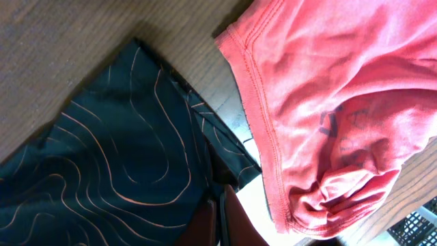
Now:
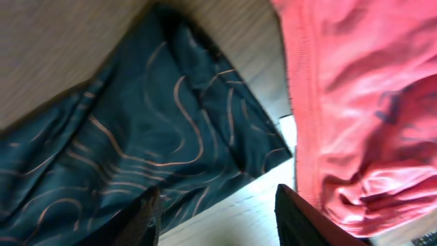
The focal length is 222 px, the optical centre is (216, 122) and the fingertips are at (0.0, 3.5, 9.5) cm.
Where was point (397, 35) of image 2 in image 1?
[320, 70]
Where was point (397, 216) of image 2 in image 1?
[353, 216]
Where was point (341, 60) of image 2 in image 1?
[282, 92]
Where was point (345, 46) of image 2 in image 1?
[284, 81]
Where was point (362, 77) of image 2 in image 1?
[300, 104]
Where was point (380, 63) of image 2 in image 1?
[311, 92]
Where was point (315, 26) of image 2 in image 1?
[257, 68]
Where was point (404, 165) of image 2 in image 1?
[347, 170]
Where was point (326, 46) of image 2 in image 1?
[269, 82]
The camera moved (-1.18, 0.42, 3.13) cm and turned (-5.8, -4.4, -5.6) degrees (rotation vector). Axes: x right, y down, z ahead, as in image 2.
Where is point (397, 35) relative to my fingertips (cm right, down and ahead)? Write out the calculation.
Match in image 1: (320, 70)
Lens distortion: small
With the camera's turn undone = (320, 70) rotated by (5.8, 4.4, 5.6) degrees = (351, 55)
Parallax in x = 351 - 397 = -46 px
Pixels from centre = 351 - 216 = 135 px
Depth = (focal length * move right - pixels from centre * move ahead) / parallax = (222 * (-1.18) - 135 * 3.13) / (-46) = (-261.96 - 422.55) / (-46) = -684.51 / (-46) = 14.9 cm
Right of the camera ~ 12.3 cm
Down from the camera ~ -5.9 cm
Offset = (right, down, depth) - fingertips = (12.3, -5.9, 14.9) - (0.0, 3.5, 9.5) = (12.3, -9.4, 5.4) cm
Is that point where the fingertips would close? no
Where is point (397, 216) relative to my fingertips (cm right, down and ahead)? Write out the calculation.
Match in image 1: (353, 216)
Lens distortion: small
With the camera's turn undone = (353, 216) rotated by (5.8, 4.4, 5.6) degrees = (362, 208)
Parallax in x = 362 - 397 = -35 px
Pixels from centre = 362 - 216 = 146 px
Depth = (focal length * move right - pixels from centre * move ahead) / parallax = (222 * (-1.18) - 146 * 3.13) / (-35) = (-261.96 - 456.98) / (-35) = -718.94 / (-35) = 20.5 cm
Right of the camera ~ 16.9 cm
Down from the camera ~ 8.9 cm
Offset = (right, down, depth) - fingertips = (16.9, 8.9, 20.5) - (0.0, 3.5, 9.5) = (16.9, 5.4, 11.0) cm
Is that point where the fingertips would close? no
